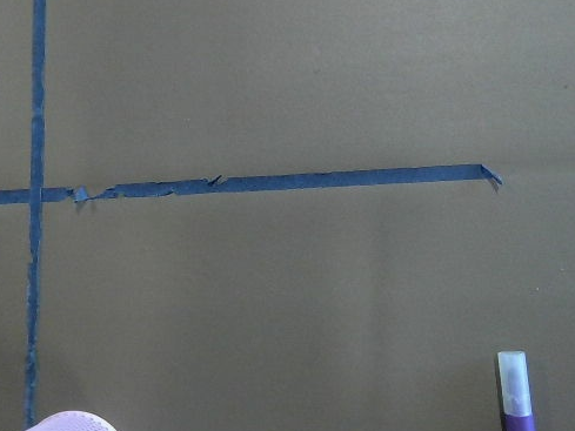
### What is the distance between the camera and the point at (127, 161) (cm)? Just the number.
38.1

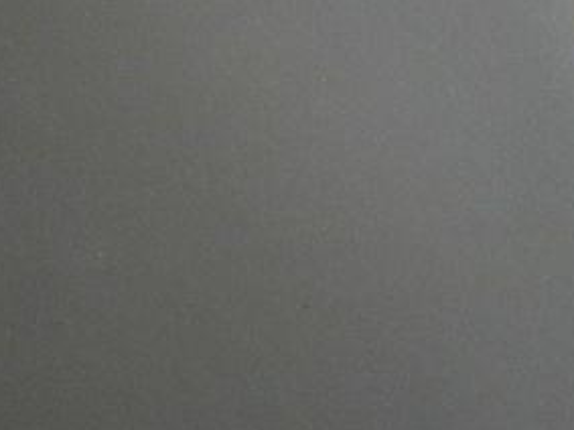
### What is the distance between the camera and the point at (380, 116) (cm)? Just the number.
35.1

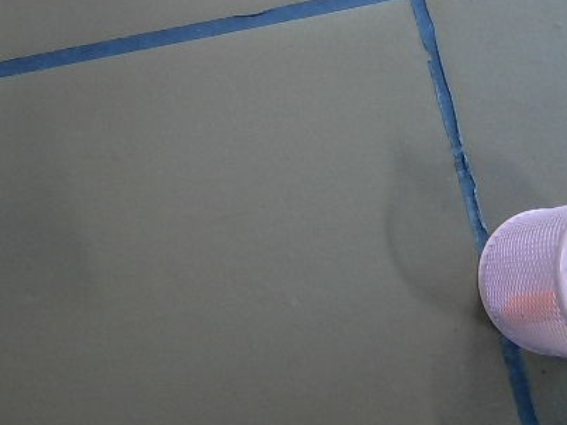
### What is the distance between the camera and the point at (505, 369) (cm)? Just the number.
38.3

